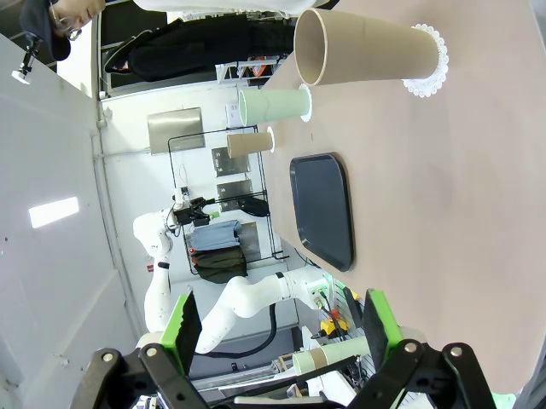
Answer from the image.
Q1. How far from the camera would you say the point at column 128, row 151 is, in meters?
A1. Estimated at 4.19 meters.

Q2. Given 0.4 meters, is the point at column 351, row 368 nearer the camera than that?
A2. no

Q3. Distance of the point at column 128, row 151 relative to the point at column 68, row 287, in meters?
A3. My estimate is 2.35 meters.

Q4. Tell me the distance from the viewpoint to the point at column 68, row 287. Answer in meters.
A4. I'd estimate 2.52 meters.

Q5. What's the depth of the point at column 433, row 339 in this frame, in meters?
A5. The camera is 0.41 meters from the point at column 433, row 339.

